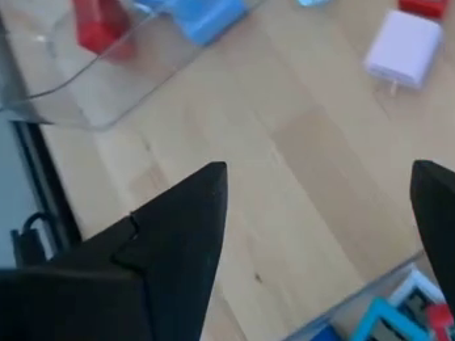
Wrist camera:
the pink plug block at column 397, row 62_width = 4.2 centimetres
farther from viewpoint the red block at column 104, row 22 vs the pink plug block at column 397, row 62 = the red block
